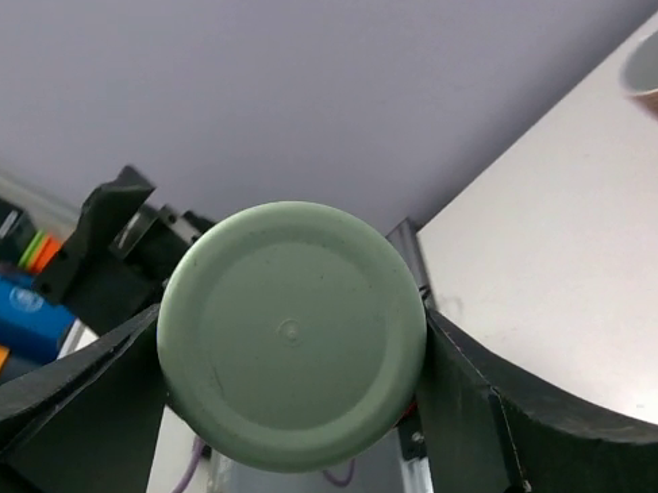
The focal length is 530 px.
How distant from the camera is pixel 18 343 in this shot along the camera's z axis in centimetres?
244.0

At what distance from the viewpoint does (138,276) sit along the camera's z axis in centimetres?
33.0

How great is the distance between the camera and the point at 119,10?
650mm

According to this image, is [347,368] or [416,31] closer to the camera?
[347,368]

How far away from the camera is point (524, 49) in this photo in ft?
2.354

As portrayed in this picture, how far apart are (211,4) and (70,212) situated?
0.385 m

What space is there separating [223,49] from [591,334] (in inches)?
21.54

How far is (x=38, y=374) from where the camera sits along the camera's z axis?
9.1cm

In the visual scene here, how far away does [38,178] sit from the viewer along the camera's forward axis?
2.593 feet

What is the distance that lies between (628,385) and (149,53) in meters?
0.656

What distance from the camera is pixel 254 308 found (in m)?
0.118

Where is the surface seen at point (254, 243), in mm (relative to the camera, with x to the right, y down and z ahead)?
(-17, -1, 120)

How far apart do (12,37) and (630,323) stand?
77.6cm

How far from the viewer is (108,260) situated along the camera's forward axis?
1.065 feet

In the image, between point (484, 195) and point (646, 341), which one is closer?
point (646, 341)

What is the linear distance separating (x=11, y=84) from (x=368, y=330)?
76.6cm

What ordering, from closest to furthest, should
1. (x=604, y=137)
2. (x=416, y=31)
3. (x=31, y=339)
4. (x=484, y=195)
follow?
(x=604, y=137), (x=416, y=31), (x=484, y=195), (x=31, y=339)

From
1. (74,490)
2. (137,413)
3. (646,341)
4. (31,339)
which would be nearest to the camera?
(74,490)

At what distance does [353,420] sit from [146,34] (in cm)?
68.0

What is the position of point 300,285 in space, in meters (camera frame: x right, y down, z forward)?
(-0.006, 0.009, 0.119)

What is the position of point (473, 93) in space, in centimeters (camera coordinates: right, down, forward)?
(20.3, -21.4, 75.2)

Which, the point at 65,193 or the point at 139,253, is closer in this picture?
the point at 139,253

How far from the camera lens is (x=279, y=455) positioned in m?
0.113
